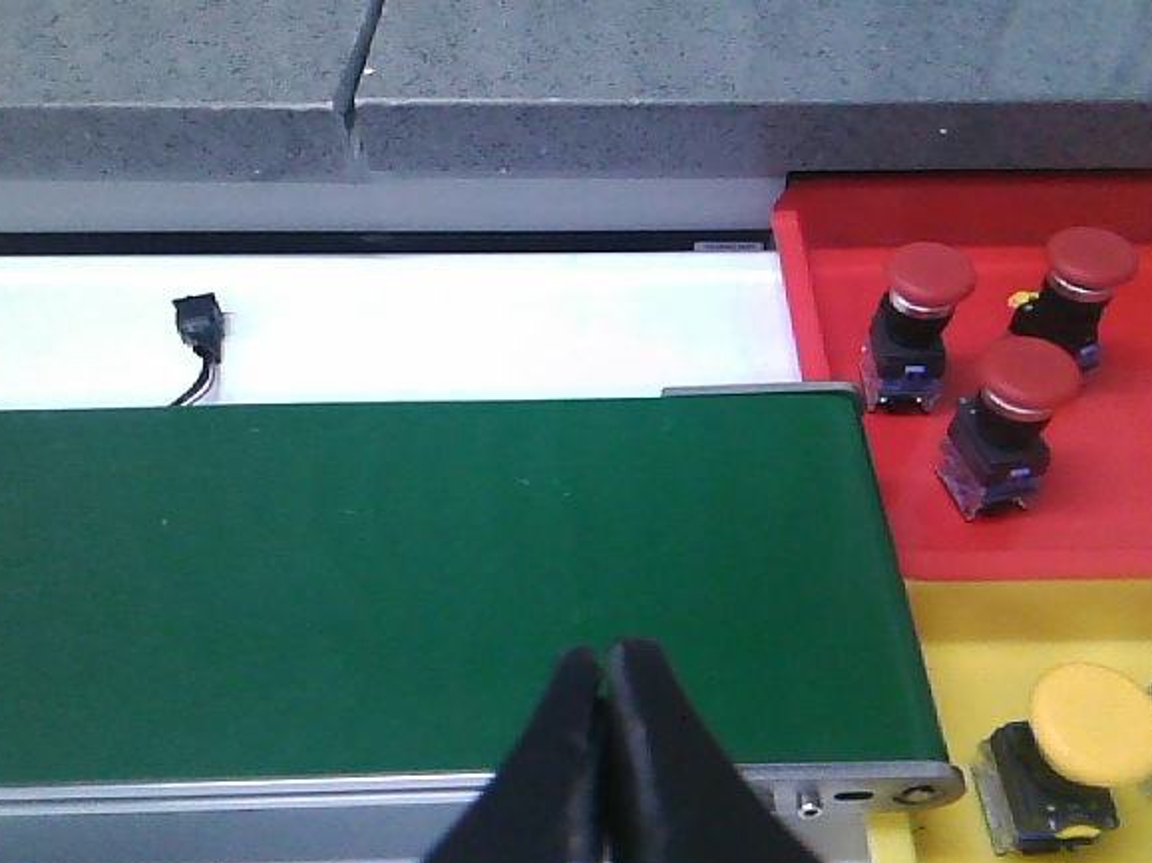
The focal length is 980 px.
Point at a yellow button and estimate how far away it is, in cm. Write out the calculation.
Location: (1097, 726)
Opposite edges: (1098, 665), (1098, 784)
Apparent size = 784 - 665 = 119 px
Real size: about 3.6 cm
Depth = focal length * real size / apparent size = 980 * 3.6 / 119 = 29.6 cm
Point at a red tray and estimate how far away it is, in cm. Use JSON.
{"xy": [1141, 498], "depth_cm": 42.9}
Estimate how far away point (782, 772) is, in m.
0.287
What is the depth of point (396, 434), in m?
0.370
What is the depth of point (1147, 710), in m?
0.288
